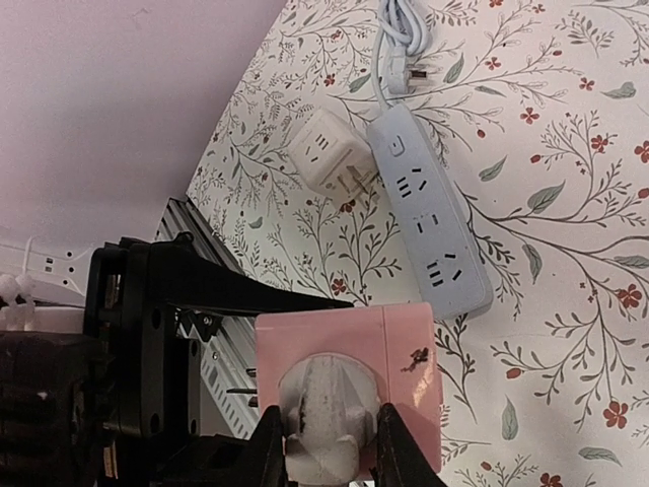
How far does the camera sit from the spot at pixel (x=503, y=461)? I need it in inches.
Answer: 7.1 in
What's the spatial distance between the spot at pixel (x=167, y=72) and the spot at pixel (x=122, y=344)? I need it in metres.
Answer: 0.548 m
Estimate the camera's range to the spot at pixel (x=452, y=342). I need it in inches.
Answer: 9.0 in
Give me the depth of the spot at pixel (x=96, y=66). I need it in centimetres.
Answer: 42.5 cm
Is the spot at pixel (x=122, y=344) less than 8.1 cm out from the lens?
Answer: no
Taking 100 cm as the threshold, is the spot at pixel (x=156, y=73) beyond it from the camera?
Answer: no
